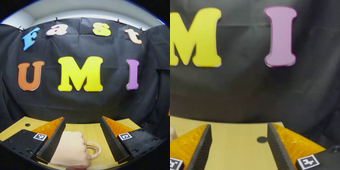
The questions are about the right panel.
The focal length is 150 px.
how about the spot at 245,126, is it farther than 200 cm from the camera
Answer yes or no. no
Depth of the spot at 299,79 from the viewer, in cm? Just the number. 76.1
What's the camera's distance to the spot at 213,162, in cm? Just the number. 50.8
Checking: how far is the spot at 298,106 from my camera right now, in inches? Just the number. 32.2
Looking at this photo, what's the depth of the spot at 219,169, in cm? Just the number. 47.6
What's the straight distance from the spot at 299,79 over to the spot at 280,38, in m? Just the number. 0.272
